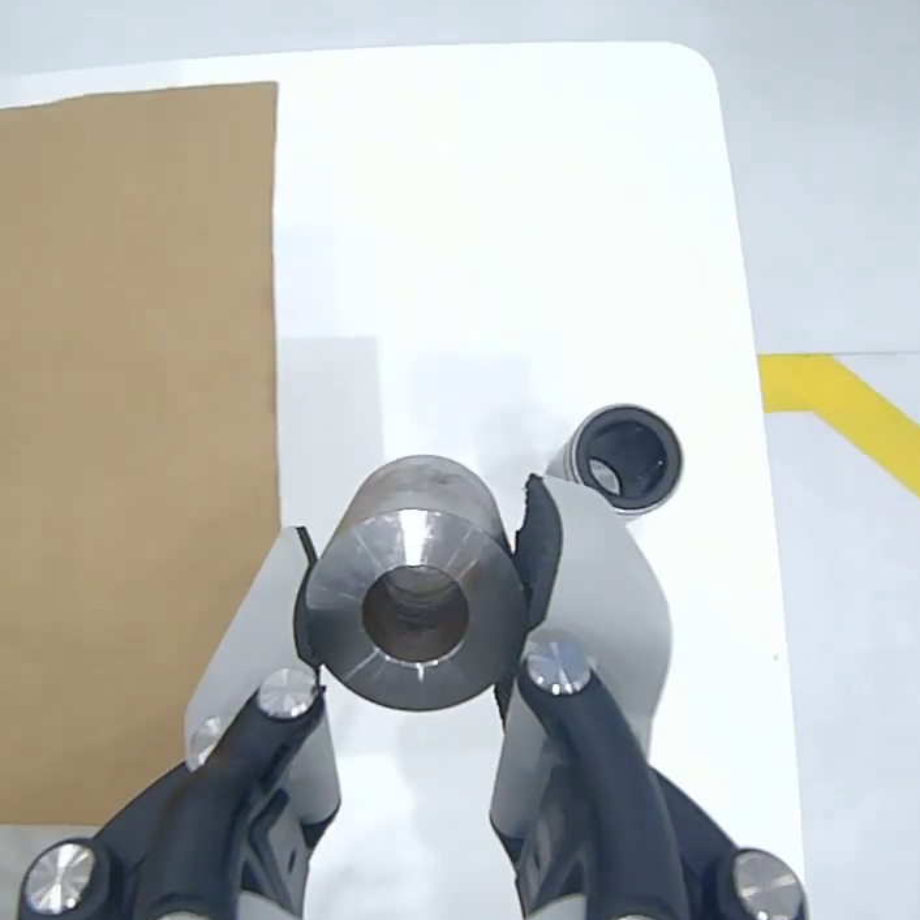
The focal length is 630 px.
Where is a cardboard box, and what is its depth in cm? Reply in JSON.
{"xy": [4, 336], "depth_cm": 18.8}
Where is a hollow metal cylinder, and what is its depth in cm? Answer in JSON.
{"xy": [415, 589], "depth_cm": 10.8}
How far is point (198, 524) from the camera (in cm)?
17.3
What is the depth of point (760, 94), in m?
1.071
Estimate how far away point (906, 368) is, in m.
0.973
